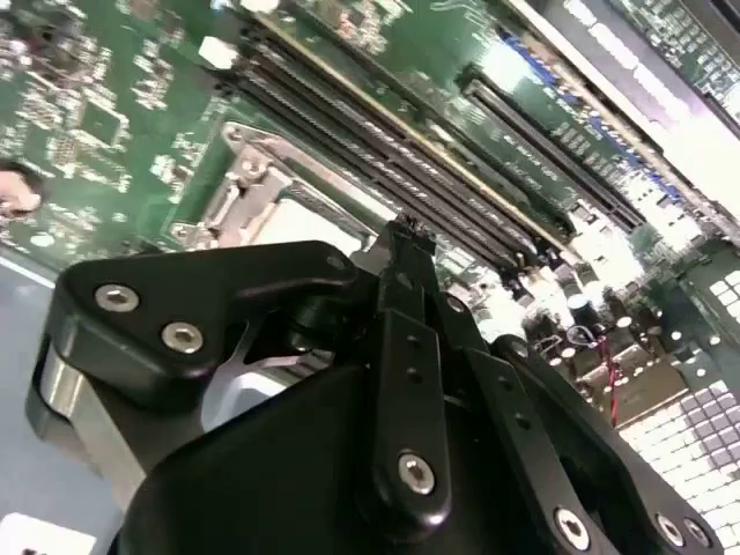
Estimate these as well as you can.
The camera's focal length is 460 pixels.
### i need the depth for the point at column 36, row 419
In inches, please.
3 inches from the camera.

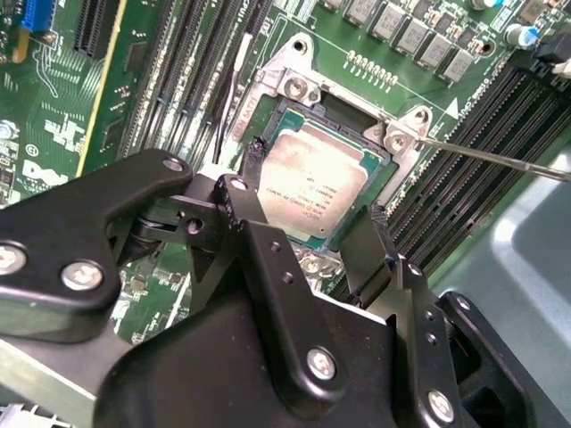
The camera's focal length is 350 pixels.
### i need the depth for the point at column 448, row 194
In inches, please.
6 inches from the camera.

